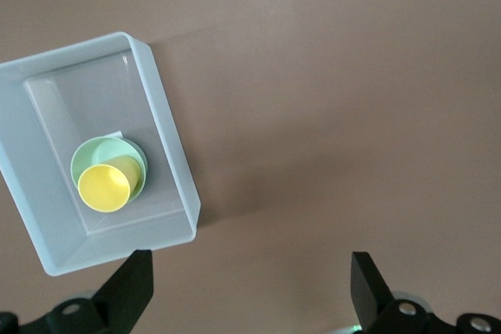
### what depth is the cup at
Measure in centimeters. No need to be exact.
50

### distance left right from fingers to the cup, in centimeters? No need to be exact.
left 24

